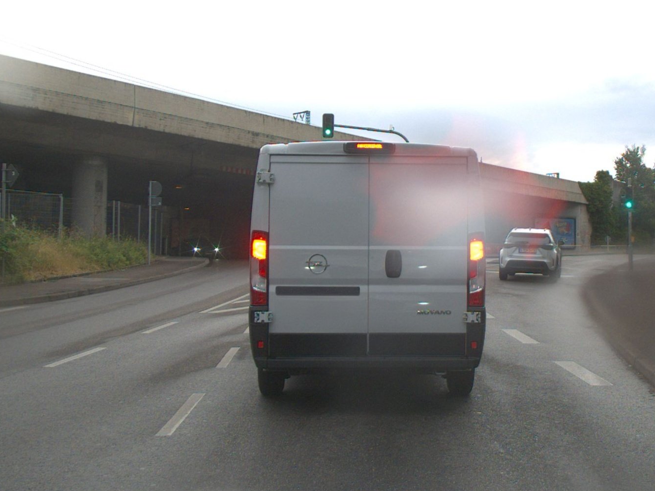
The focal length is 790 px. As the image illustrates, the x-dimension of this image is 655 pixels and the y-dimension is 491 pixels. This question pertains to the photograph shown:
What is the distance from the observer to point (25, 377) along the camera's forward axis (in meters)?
8.64

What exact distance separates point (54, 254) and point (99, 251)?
3210 millimetres

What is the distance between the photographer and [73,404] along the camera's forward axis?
729cm

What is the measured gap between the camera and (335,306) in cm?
668

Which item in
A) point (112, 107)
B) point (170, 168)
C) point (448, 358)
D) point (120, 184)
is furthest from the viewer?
point (120, 184)

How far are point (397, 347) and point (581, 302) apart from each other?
11.1 metres

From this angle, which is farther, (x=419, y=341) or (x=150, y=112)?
(x=150, y=112)

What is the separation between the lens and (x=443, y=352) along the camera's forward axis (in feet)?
21.8

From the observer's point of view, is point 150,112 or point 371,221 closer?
point 371,221

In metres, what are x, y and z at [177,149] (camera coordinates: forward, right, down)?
(40.21, -7.42, -4.58)

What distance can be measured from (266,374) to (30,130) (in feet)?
102

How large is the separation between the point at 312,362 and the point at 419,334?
0.91m

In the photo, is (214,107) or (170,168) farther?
(170,168)

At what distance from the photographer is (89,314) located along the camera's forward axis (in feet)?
49.4

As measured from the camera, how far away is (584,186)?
70.2 metres

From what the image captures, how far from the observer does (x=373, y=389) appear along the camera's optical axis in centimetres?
662

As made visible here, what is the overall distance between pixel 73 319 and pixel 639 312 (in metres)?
9.82

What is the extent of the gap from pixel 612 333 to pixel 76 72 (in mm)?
27594

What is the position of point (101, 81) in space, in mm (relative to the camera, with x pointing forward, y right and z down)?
(34110, -9501, -6583)

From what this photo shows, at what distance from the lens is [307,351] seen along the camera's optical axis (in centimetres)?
663

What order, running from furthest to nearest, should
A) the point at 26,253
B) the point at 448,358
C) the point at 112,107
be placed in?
1. the point at 112,107
2. the point at 26,253
3. the point at 448,358

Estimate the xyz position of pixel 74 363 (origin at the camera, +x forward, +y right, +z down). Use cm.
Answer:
(946, -291, 130)

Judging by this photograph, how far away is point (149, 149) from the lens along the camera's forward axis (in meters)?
39.1
